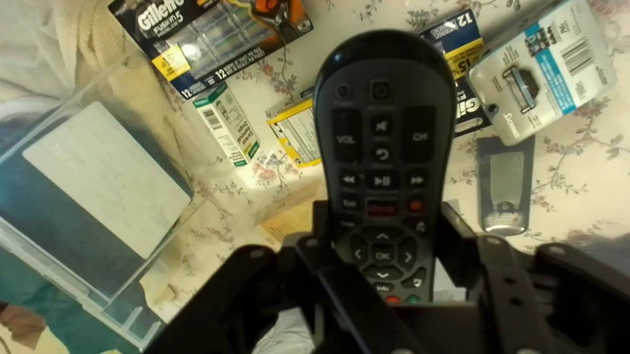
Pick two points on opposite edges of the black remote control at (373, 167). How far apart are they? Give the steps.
True span ≈ 4.7 cm
Endpoints: (323, 167), (446, 167)
Span in pixels = 446 − 323 = 123 px
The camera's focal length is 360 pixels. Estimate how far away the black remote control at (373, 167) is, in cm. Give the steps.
Distance from the camera = focal length × true span / span in pixels = 360 × 4.7 / 123 = 13.8 cm
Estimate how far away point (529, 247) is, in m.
0.505
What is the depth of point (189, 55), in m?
0.424
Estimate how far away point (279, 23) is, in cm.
38.1
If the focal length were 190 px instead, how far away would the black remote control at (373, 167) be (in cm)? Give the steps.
Distance from the camera = focal length × true span / span in pixels = 190 × 4.7 / 123 = 7.3 cm
